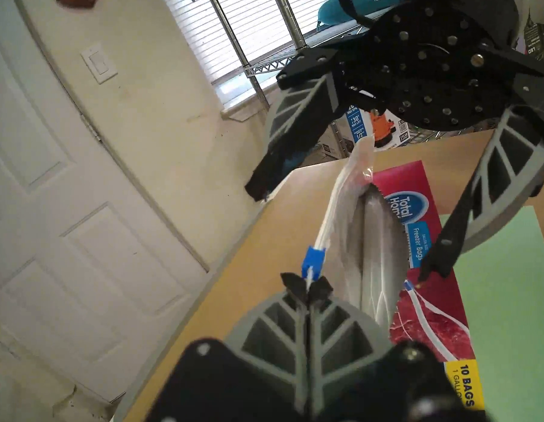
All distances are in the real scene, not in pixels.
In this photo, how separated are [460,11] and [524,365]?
0.229m

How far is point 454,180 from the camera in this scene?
36.1 centimetres

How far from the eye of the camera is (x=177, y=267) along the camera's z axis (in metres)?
1.252

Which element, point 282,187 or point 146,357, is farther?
point 146,357

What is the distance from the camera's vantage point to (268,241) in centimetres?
44.8

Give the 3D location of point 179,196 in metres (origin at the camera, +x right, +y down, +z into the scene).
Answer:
(-0.356, -0.055, 1.140)

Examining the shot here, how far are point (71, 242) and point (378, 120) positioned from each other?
3.758 ft

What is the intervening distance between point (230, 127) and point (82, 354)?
1.157 metres

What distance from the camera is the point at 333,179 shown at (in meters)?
0.522

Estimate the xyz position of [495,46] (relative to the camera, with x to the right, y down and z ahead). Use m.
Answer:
(0.102, -0.078, 0.112)

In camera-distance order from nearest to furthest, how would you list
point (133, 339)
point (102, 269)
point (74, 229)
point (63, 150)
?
point (63, 150) → point (74, 229) → point (102, 269) → point (133, 339)

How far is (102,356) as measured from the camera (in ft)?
4.086

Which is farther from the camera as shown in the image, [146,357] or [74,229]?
[146,357]

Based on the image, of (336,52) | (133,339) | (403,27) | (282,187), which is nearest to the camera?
(403,27)

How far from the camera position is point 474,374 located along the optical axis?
7.01 inches

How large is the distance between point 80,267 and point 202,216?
0.505 meters

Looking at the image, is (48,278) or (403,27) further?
(48,278)

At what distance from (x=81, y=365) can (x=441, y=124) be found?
1.604m

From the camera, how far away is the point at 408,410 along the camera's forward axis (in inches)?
2.03

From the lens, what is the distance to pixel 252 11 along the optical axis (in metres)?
1.093

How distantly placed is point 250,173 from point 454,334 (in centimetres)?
105.3

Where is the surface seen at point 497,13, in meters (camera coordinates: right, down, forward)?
(0.119, -0.108, 0.124)

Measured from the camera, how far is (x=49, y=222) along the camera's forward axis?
1.017 metres
